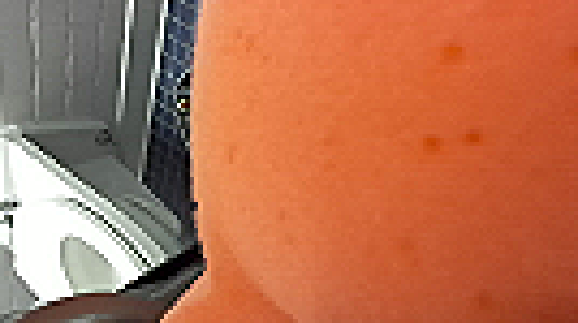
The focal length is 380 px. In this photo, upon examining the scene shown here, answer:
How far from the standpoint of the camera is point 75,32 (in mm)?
1049

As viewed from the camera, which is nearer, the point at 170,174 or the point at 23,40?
the point at 23,40

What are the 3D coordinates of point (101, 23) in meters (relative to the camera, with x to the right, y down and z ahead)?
(-0.538, -0.395, 1.096)

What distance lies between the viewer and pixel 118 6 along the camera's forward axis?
1.117 metres

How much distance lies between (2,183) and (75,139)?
21.4 centimetres

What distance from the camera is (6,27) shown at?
3.005 feet

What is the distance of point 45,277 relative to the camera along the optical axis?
1014mm

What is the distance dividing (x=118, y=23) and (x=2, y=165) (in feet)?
1.671

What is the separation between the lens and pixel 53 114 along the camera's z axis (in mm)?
1070

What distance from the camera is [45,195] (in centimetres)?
95.3

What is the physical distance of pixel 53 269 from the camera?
0.986 meters

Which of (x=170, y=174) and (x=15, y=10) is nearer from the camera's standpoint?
(x=15, y=10)

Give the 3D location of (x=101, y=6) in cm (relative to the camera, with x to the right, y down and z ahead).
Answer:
(-53.0, -43.8, 108.1)

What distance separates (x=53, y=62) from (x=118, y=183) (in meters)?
0.384

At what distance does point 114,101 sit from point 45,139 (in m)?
0.241

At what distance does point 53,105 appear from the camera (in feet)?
3.491
